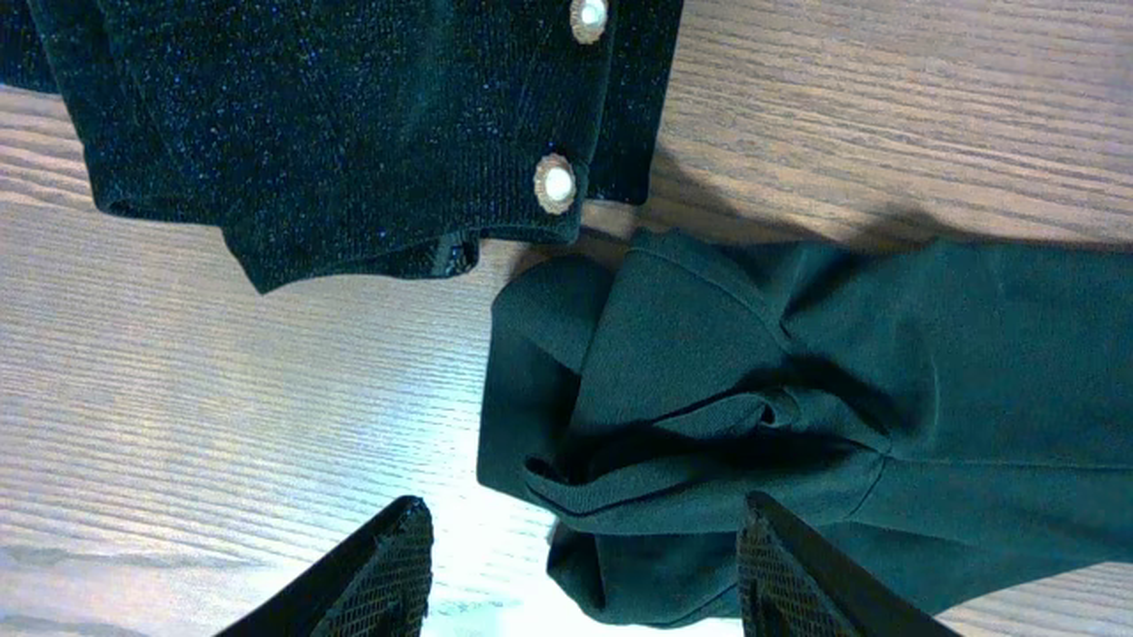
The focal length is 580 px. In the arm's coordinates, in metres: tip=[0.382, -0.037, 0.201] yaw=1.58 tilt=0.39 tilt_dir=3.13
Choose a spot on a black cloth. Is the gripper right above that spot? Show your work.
Black cloth: pixel (337, 126)
Where the gripper would land: (566, 364)
Offset right in the image: about -0.100 m
Offset up in the image: about 0.107 m
Image right, in the arm's axes = (cos(yaw), sin(yaw)) = (cos(1.58), sin(1.58)) = (-0.009, 1.000)
Image up, in the arm's axes = (-sin(yaw), cos(yaw)) = (-1.000, -0.009)
Move = offset right * image right + offset up * image up = -0.100 * (-0.009, 1.000) + 0.107 * (-1.000, -0.009) = (-0.106, -0.101) m
Goal = tip + move = (0.382, -0.037) + (-0.106, -0.101) = (0.276, -0.138) m
Length of the move = sqrt((-0.106)^2 + (-0.101)^2) = 0.146 m
Lined up (within 0.02 m)? 0.146 >= 0.02, so no
